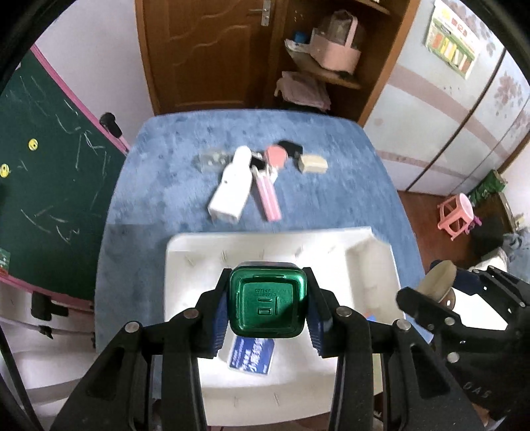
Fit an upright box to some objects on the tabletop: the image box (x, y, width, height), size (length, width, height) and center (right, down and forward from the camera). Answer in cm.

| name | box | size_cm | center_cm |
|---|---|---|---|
| white bottle | [208, 146, 44, 78] | [13.5, 5.7, 4.8] | [-5.3, -5.4, 35.5] |
| pink tube | [254, 171, 28, 51] | [8.9, 2.6, 3.6] | [0.5, -3.1, 35.6] |
| beige block | [298, 154, 30, 19] | [6.0, 3.3, 2.3] | [9.9, -10.7, 41.7] |

